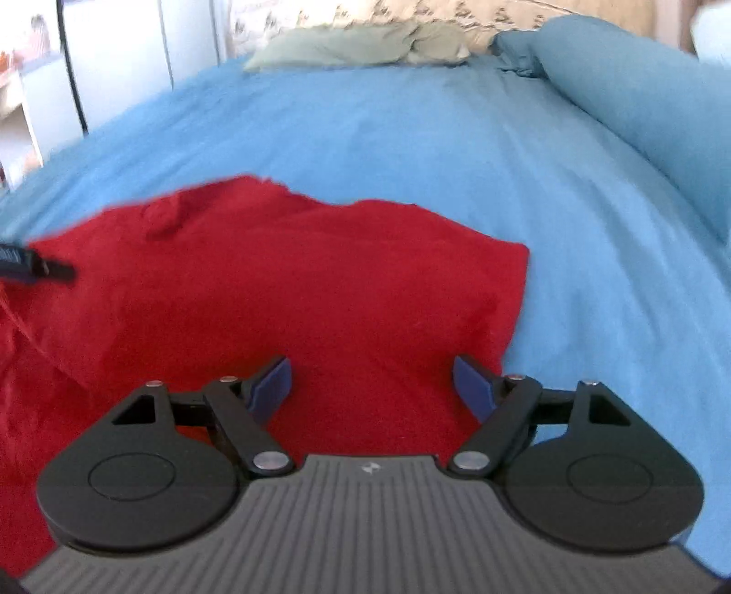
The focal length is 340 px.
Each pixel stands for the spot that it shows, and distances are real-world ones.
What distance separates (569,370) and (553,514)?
0.094 metres

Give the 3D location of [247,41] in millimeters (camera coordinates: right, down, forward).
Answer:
(-503, -1031, 1019)

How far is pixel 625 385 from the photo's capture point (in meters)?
0.109

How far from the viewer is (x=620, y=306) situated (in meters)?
0.140

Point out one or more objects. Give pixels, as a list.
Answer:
- rolled blue duvet (648, 105)

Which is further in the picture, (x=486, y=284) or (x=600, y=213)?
(x=600, y=213)

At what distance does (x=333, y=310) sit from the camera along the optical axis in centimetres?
14.9

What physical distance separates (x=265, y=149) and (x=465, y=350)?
0.308 metres

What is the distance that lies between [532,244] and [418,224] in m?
0.069

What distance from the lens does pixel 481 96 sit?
1.682 feet

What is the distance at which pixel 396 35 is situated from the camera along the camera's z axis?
0.740 meters

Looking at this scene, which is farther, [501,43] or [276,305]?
[501,43]

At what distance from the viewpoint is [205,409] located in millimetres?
84

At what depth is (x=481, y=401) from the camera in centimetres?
9.9

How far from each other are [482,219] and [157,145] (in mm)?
508

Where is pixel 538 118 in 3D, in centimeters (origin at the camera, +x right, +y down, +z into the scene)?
(25.0, -26.5, 41.1)

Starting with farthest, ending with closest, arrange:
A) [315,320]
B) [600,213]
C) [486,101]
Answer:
[486,101]
[600,213]
[315,320]

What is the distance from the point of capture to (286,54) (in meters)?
0.778
